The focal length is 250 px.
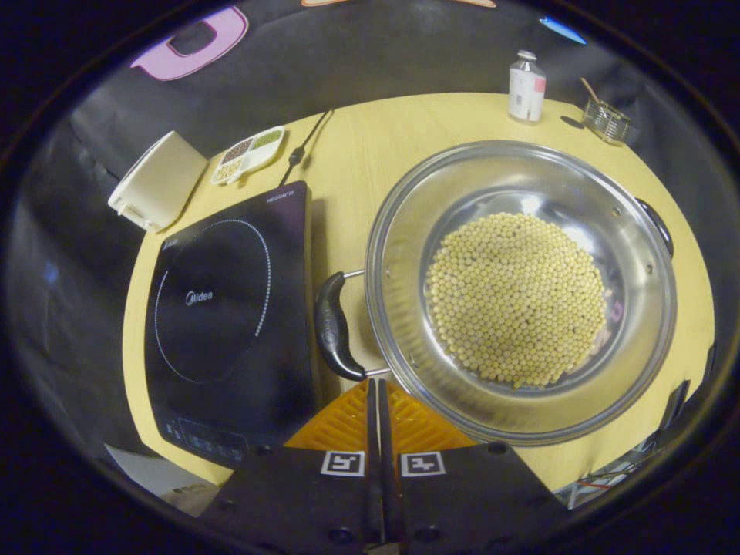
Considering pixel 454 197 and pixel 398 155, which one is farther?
pixel 398 155

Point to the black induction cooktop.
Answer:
(223,307)

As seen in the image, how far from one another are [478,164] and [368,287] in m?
0.16

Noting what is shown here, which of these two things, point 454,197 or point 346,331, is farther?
point 454,197

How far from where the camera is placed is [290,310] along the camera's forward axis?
19.3 centimetres

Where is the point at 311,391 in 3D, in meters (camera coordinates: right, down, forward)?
(-0.044, 0.096, 0.164)

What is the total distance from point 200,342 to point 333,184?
0.27m

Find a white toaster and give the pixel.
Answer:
(156,181)

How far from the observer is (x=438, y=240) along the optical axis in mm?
232

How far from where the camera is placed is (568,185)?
0.17m

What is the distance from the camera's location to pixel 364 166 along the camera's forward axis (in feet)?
1.04

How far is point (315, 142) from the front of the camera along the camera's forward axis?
1.238 feet

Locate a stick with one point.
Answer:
(590, 89)

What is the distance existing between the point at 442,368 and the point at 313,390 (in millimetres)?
106

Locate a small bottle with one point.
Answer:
(525,75)

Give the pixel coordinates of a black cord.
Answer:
(296, 157)

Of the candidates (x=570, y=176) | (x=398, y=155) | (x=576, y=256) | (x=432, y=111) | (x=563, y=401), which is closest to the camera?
(x=563, y=401)

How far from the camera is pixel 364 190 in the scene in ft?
0.98

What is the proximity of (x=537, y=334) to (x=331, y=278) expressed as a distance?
18.7cm

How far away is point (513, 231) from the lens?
0.736 ft

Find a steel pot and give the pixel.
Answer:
[643, 324]

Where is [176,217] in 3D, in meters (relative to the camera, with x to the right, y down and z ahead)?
(-0.390, -0.138, 0.370)

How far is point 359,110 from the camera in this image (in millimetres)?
402
